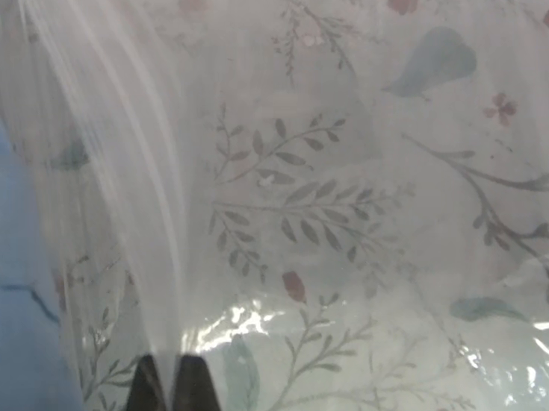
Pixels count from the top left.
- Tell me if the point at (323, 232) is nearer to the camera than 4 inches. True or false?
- False
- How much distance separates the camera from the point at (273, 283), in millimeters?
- Maybe 186 millimeters.
